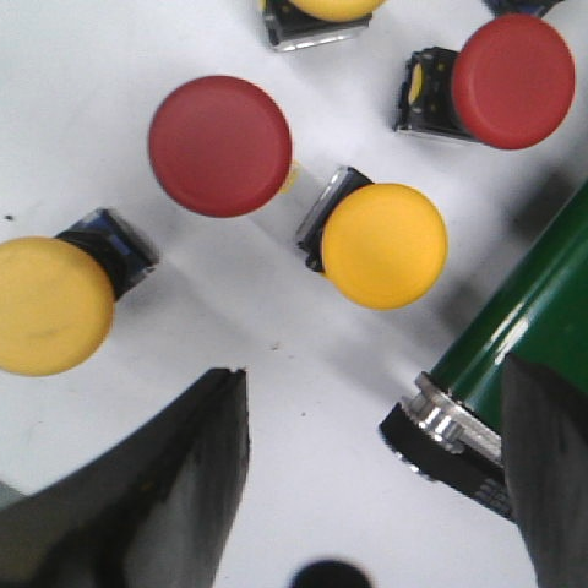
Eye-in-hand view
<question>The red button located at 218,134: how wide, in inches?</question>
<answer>1.5 inches</answer>
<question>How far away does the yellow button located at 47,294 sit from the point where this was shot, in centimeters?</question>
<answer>16.2 centimeters</answer>
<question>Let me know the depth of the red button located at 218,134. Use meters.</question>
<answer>0.164 meters</answer>
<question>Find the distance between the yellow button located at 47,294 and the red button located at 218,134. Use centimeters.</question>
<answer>6.3 centimeters</answer>
